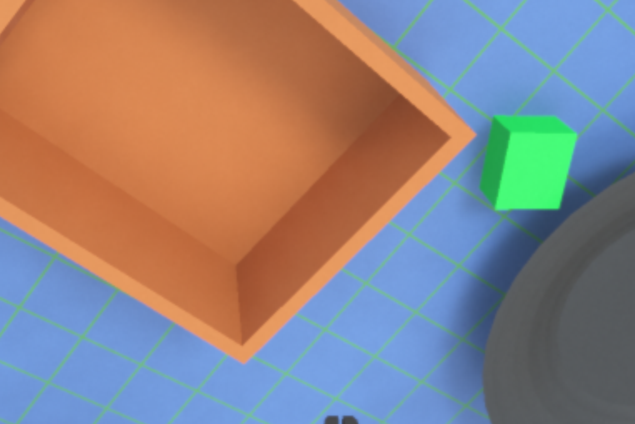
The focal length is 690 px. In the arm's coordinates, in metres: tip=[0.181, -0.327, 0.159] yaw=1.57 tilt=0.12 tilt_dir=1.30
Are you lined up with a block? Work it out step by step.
Block: pixel (527, 162)
Going straight down, the gripper lands at: (280, 170)
Gap right in the image ~ 0.087 m
Gap up in the image ~ 0.003 m
Image right, in the arm's axes = (cos(yaw), sin(yaw)) = (cos(1.57), sin(1.57)) = (0.001, 1.000)
Image up, in the arm's axes = (-sin(yaw), cos(yaw)) = (-1.000, 0.001)
Move = gap right * image right + gap up * image up = 0.087 * (0.001, 1.000) + 0.003 * (-1.000, 0.001) = (-0.003, 0.087) m
New position = tip + move = (0.181, -0.327) + (-0.003, 0.087) = (0.178, -0.240) m
Length of the move = sqrt((-0.003)**2 + 0.087**2) = 0.087 m
Lined up (within 0.02 m)? 0.087 >= 0.02, so no
